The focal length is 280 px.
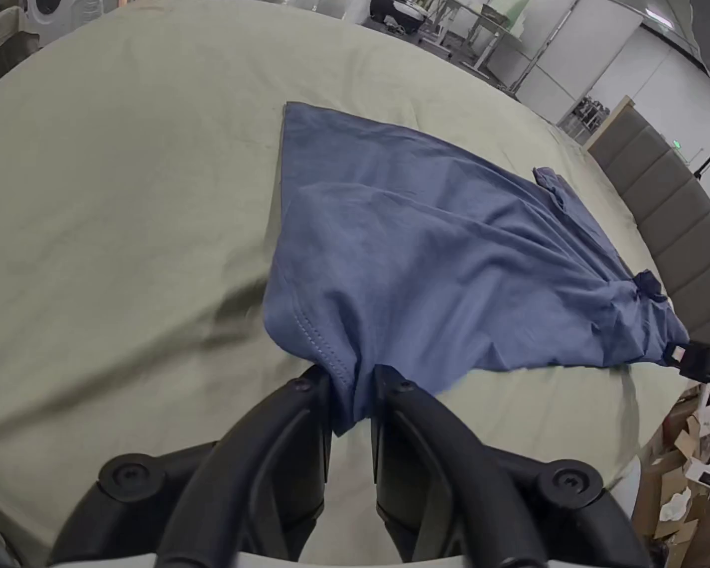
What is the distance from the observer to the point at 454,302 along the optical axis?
0.749 feet

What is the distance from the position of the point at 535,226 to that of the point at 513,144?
0.992ft

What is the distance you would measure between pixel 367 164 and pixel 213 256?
183mm

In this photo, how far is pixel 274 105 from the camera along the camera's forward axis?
288 mm

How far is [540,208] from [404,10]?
384.5 centimetres

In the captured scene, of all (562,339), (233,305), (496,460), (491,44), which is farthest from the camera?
(491,44)

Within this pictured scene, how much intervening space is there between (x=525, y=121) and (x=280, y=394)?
0.997 metres

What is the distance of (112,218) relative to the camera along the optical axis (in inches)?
6.50

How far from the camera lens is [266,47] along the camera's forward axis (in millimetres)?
368

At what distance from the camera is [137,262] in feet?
0.531

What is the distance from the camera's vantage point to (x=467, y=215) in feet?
0.928

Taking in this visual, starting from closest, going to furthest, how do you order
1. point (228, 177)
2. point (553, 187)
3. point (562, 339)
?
point (228, 177)
point (562, 339)
point (553, 187)

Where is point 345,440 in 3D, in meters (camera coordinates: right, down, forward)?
(-0.006, 0.100, 0.165)

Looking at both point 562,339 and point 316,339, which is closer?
point 316,339

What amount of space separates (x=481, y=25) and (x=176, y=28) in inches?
166.18

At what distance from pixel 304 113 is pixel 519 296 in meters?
0.323

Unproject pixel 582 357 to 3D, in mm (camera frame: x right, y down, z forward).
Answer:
(274, 99, 268)

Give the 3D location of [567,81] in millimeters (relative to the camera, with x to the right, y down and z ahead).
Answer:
(2205, -1973, 1814)

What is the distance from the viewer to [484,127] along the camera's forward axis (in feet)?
1.622

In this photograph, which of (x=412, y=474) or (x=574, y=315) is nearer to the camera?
(x=412, y=474)

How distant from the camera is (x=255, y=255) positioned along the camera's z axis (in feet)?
0.649

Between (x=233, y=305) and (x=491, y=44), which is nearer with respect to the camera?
(x=233, y=305)

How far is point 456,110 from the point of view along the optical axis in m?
0.482
